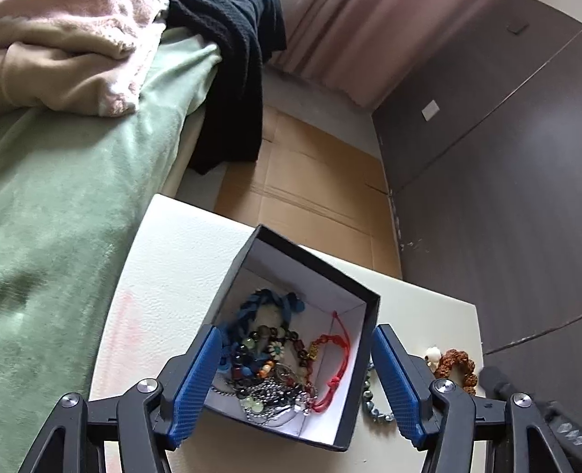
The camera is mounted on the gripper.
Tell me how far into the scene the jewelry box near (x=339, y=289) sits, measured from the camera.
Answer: 20.2 centimetres
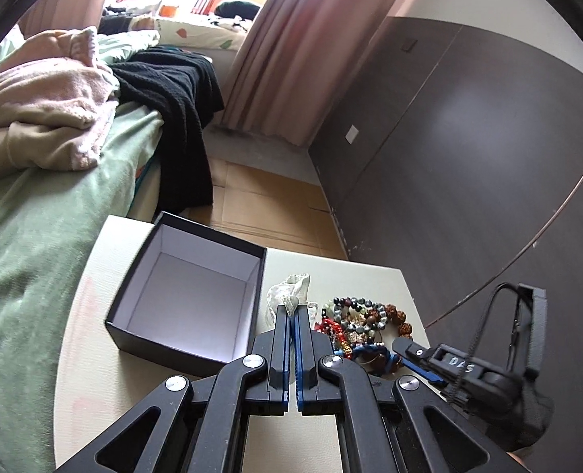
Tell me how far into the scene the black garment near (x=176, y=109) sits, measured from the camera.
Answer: 49.7 centimetres
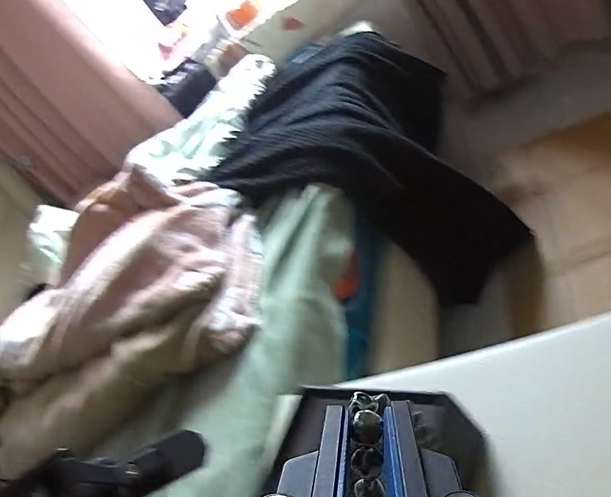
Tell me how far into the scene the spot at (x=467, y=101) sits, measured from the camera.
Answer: 142.8 centimetres
